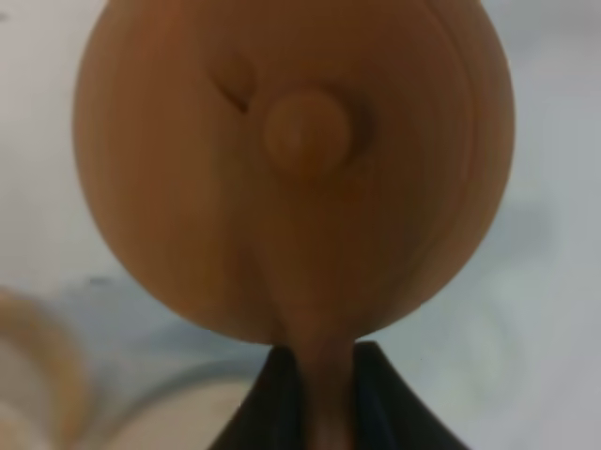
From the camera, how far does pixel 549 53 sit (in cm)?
22.3

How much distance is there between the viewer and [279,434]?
0.083 meters

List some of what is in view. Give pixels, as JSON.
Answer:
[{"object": "teapot", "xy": [291, 169]}]

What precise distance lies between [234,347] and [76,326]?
50 mm

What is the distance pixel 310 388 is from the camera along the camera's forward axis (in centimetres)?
10.4

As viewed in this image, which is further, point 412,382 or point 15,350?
point 412,382

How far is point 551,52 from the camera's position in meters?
0.223

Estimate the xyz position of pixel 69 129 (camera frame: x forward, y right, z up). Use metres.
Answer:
(0.154, -0.062, 0.027)

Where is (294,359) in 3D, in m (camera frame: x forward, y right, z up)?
(0.107, -0.001, -0.025)

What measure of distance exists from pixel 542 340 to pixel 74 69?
234mm

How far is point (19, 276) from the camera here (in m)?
0.159

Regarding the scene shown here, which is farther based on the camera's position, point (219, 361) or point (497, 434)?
point (497, 434)

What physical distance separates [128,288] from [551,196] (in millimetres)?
178

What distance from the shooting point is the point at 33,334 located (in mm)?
161

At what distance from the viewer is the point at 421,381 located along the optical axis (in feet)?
0.803

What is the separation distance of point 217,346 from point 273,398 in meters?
0.097

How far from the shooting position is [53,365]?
16.4 centimetres
